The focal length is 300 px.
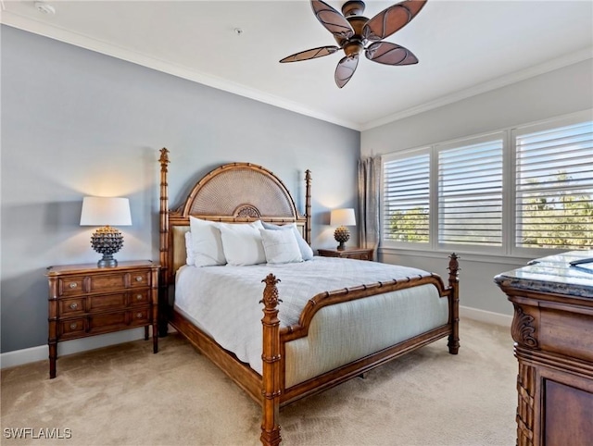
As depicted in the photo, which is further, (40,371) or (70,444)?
(40,371)

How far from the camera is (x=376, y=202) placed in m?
5.02

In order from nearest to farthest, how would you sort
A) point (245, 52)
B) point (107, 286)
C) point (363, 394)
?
point (363, 394) → point (107, 286) → point (245, 52)

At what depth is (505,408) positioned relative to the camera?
193 centimetres

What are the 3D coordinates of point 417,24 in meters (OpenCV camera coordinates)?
(1.06, -1.73, 2.61)

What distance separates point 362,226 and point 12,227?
4425mm

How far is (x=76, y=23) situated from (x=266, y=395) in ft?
11.1

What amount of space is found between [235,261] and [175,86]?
2107mm

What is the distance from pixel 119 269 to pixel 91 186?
927 millimetres

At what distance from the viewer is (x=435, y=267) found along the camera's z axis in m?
4.25

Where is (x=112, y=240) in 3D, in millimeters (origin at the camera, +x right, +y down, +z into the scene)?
(-1663, 155, 2707)

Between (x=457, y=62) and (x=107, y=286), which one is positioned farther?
(x=457, y=62)

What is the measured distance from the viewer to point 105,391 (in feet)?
7.00

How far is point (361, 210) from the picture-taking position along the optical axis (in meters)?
5.22

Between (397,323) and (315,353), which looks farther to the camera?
(397,323)

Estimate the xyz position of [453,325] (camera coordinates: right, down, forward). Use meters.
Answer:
(1.46, 0.95, 2.78)

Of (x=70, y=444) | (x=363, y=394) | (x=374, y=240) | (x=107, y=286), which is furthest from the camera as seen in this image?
(x=374, y=240)

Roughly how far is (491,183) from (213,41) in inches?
140

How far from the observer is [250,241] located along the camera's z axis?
124 inches

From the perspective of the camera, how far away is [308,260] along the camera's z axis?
3.53 meters

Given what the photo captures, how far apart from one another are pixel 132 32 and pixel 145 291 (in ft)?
7.84

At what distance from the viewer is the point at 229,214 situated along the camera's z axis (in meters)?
3.71

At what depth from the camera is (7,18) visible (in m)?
2.53
